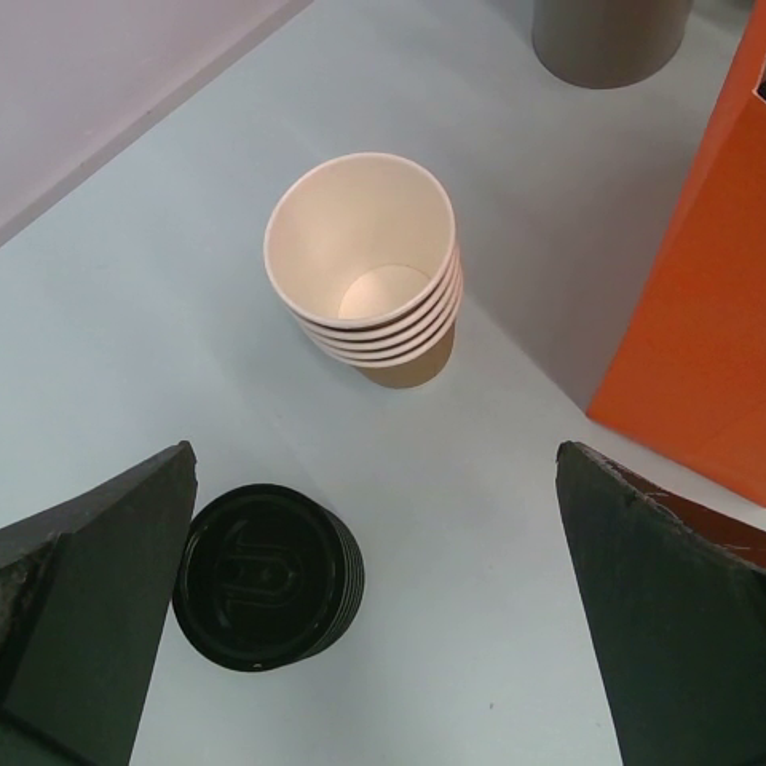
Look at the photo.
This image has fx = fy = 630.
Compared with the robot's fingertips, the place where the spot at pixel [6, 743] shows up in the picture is lower.
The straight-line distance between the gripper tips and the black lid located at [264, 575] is 195 millimetres.
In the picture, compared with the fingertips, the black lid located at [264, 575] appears lower.
